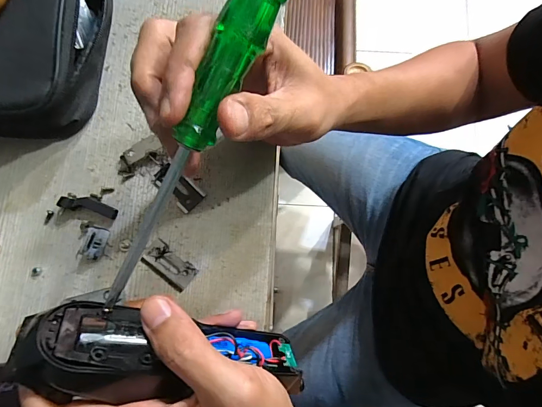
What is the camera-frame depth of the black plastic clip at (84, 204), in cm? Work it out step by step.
Opposite edges: (58, 199), (118, 212)
True span across the line of sight ≈ 4.6 cm
Span in the image = √((118 - 58)² + (212 - 199)²) = 61 px
Focal length ≈ 350 px
Depth = focal length × true span / span in the image = 350 × 4.6 / 61 = 26.4 cm
